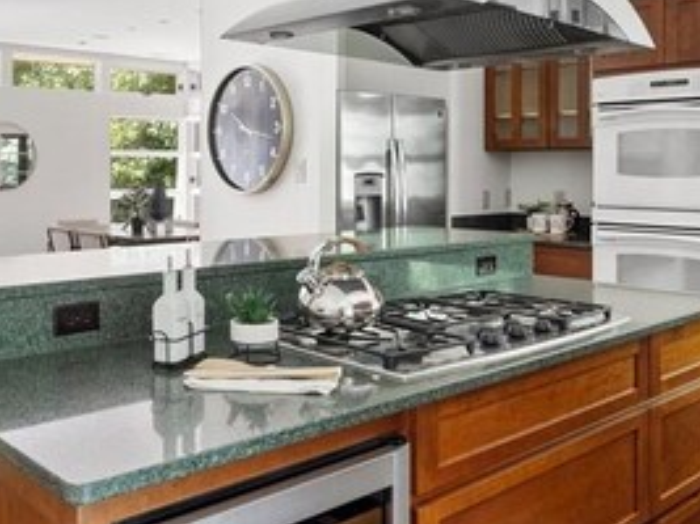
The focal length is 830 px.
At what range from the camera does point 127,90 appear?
1026 cm

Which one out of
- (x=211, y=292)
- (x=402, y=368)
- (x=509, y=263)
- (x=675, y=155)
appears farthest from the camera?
(x=675, y=155)

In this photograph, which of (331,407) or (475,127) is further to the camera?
(475,127)

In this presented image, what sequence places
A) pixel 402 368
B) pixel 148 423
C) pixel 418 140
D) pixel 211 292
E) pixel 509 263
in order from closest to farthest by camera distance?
pixel 148 423, pixel 402 368, pixel 211 292, pixel 509 263, pixel 418 140

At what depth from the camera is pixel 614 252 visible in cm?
433

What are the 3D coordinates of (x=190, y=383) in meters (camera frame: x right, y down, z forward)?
(-0.31, 0.23, 1.57)

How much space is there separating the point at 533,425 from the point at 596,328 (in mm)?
393

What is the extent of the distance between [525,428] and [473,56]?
1204mm

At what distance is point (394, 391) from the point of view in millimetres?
1566

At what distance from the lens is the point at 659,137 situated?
4.13 metres

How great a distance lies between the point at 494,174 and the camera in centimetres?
550

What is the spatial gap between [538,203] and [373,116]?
4.61 feet

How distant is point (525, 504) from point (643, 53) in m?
2.94

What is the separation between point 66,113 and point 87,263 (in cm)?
737

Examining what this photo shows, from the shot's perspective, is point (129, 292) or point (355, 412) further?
point (129, 292)

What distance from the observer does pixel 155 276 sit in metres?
1.93

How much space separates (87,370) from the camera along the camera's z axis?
1.66 m

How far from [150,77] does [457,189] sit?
644 centimetres

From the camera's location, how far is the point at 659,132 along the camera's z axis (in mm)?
4125

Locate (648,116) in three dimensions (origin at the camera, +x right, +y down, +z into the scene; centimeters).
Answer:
(146, -72, 415)

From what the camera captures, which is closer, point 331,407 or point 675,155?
point 331,407

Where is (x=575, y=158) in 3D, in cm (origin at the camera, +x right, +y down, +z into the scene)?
(138, -65, 522)

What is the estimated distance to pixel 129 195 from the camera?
9.87m
